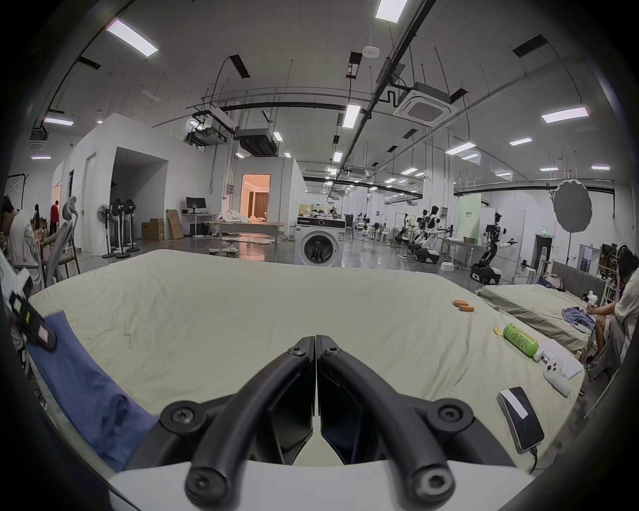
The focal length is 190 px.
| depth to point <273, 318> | 50 centimeters |
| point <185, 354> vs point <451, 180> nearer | point <185, 354> |
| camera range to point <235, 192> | 672 centimeters |
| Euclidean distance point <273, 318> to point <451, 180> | 821 centimeters |
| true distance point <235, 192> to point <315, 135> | 463 centimeters |
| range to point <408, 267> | 402 centimeters |
